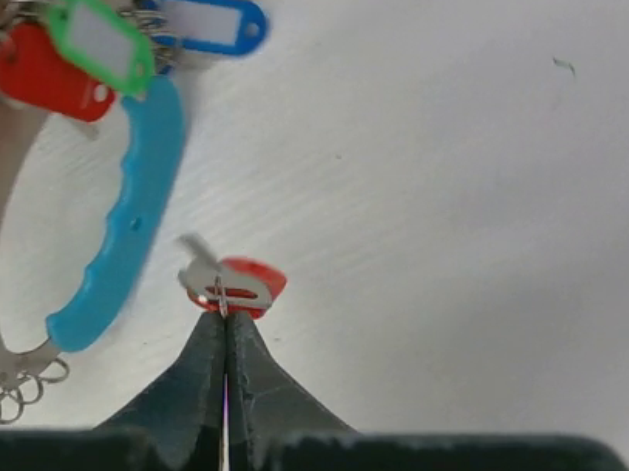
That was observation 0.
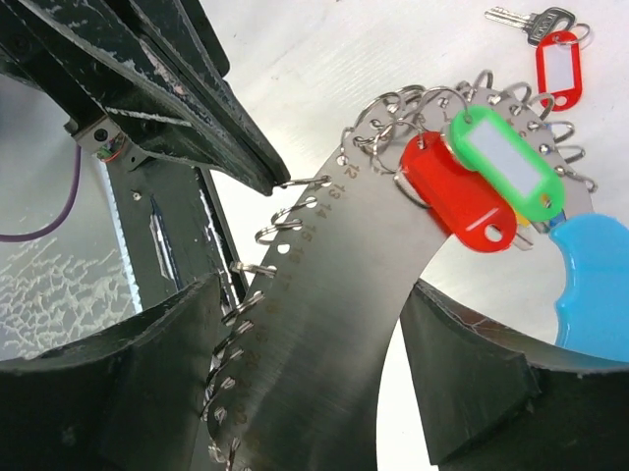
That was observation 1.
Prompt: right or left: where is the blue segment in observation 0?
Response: left

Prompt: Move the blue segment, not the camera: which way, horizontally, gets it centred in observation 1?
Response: left

